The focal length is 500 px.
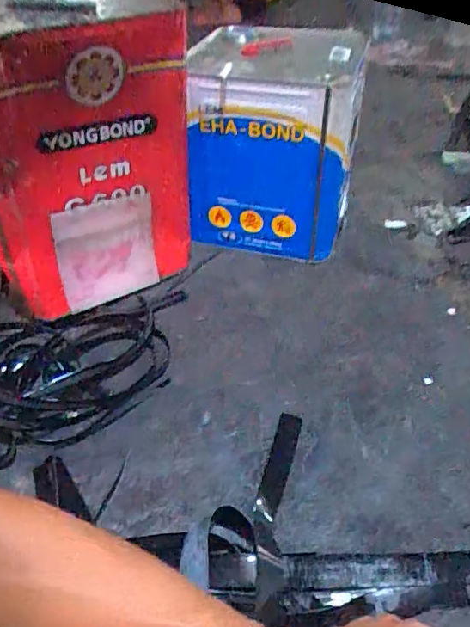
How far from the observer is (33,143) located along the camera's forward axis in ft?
1.74

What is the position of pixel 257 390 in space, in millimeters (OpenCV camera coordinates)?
(27, 93, 616)

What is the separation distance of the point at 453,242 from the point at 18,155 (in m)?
0.63

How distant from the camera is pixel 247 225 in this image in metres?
0.75

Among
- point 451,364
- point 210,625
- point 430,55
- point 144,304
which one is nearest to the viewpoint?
point 210,625

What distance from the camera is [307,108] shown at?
650mm

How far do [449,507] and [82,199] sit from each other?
541 mm

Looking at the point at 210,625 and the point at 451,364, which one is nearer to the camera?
the point at 210,625

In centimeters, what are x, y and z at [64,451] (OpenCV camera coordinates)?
(-18.8, 15.2, 55.5)

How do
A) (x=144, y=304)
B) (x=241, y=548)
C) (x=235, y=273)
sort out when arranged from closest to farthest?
(x=241, y=548) → (x=144, y=304) → (x=235, y=273)

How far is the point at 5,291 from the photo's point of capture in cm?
70.1

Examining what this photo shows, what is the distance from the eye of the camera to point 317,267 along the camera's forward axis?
772mm

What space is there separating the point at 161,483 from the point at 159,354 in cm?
16.2

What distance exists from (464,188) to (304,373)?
51.2 centimetres

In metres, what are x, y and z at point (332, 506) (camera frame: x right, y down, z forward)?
(0.099, 0.196, 0.514)

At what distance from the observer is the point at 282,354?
0.65 meters

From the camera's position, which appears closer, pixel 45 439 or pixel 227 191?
pixel 45 439

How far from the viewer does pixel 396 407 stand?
59.3 centimetres

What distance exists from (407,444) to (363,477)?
0.07 meters

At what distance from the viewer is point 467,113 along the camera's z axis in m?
1.16

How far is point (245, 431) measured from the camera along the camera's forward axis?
0.58 meters

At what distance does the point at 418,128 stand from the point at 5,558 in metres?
1.17

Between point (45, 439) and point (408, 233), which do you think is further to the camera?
point (408, 233)
